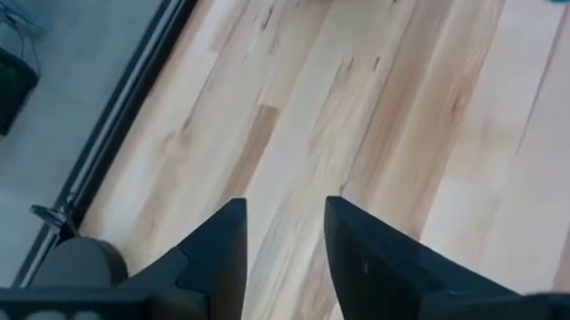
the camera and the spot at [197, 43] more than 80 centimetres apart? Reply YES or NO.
NO
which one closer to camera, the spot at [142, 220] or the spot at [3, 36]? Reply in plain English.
Looking at the spot at [142, 220] and the spot at [3, 36], what sits nearer the lens is the spot at [142, 220].
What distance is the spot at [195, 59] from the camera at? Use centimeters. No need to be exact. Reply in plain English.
Seen from the camera, the spot at [195, 59] lies at a depth of 54 centimetres.
